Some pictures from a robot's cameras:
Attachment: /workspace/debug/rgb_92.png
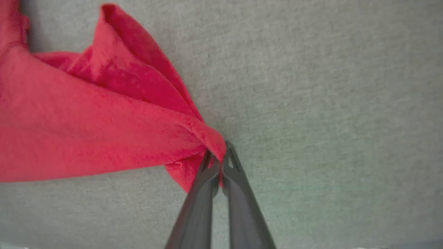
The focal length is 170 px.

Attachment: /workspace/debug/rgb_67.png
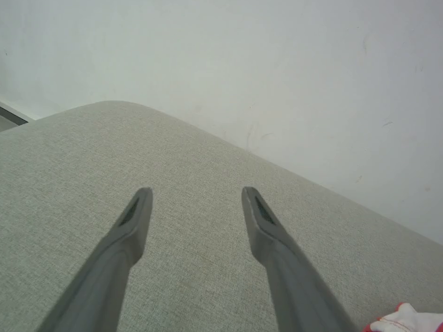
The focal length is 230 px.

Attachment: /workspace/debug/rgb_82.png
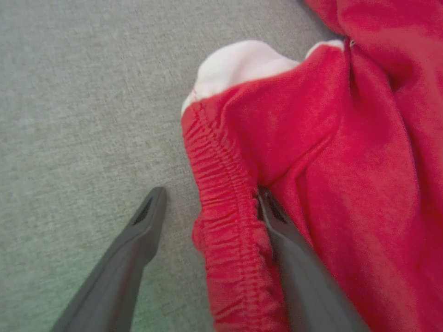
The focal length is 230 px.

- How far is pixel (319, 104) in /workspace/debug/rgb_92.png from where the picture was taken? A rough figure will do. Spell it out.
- Eleven centimetres.
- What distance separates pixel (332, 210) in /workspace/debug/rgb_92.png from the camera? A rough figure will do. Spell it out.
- Twelve centimetres.
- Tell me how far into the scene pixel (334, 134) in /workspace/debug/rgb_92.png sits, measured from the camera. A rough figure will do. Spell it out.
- Eleven centimetres.
